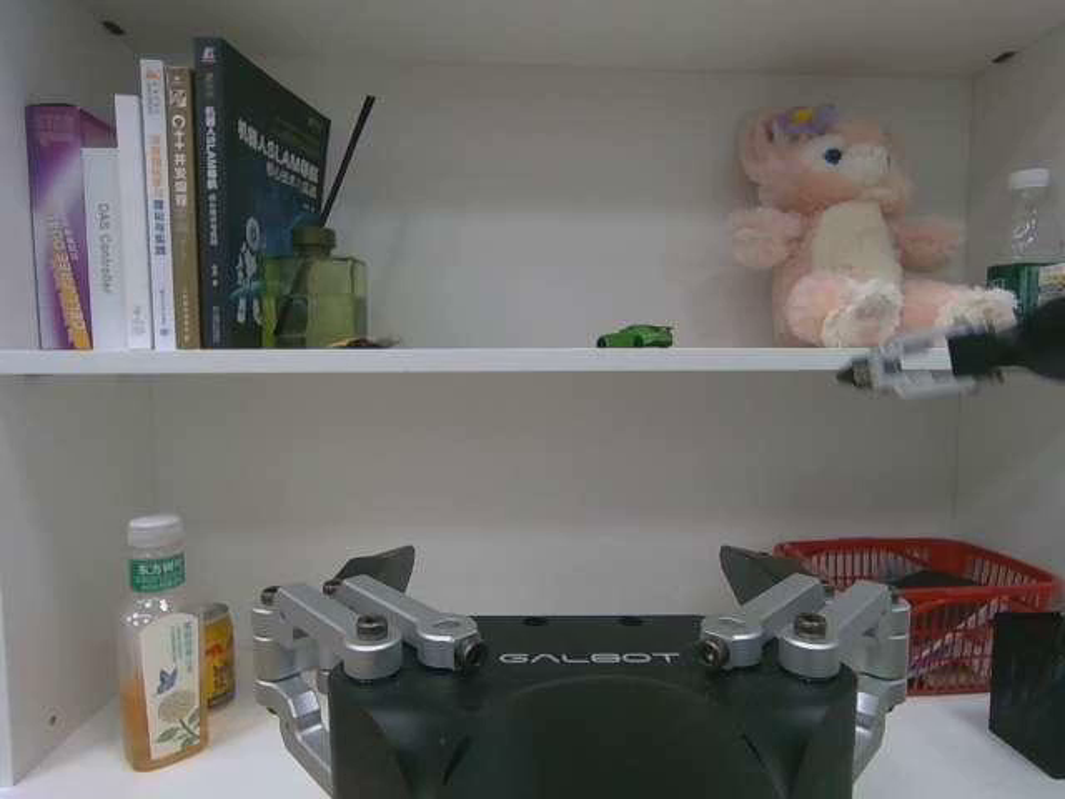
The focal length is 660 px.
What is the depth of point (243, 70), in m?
0.568
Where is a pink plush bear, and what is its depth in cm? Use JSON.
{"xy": [829, 232], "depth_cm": 66.9}
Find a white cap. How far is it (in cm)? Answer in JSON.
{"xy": [157, 531], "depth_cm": 54.5}
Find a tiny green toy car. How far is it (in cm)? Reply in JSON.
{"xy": [638, 333], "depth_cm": 62.6}
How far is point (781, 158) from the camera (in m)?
0.697
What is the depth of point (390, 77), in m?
0.731
